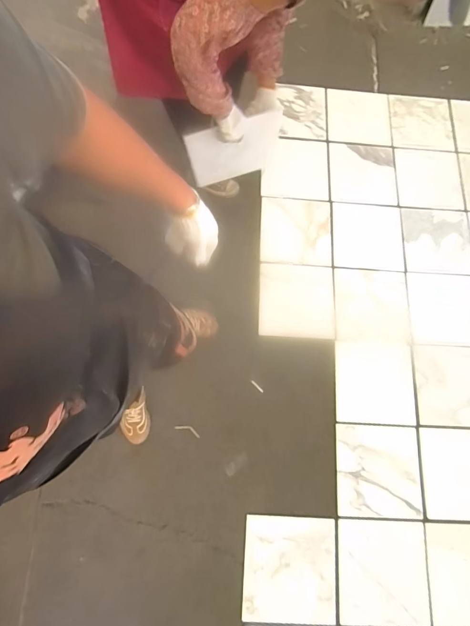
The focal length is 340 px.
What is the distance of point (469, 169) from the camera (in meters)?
1.493

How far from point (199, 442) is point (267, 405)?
0.284 metres

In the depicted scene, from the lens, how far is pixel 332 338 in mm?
1305

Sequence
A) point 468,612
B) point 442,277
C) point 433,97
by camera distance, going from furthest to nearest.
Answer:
1. point 433,97
2. point 442,277
3. point 468,612

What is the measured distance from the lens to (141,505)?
1188 mm

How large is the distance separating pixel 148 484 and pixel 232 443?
1.086ft

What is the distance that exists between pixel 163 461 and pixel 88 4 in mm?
2007

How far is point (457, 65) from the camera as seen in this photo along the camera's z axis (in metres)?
1.574

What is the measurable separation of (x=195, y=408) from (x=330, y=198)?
102.4cm

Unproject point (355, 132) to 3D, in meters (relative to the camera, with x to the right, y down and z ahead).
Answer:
(0.541, -0.809, 1.508)

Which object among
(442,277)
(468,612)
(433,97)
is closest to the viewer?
(468,612)

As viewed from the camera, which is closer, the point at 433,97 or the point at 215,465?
the point at 215,465

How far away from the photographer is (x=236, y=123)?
90.6cm

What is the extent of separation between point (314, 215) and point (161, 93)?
76.2 centimetres

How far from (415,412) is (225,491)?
2.448 ft

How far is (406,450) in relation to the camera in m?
1.176

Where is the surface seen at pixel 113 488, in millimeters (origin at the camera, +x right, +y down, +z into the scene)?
(-435, 630, 1208)

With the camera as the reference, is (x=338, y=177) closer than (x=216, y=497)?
No

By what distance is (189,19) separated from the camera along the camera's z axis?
0.638 m

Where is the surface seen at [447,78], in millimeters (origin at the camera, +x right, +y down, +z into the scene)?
(988, -1090, 1565)

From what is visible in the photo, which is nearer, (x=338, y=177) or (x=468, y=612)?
(x=468, y=612)

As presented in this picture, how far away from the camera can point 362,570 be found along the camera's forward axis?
3.522 ft

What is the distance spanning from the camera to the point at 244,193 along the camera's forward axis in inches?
55.18
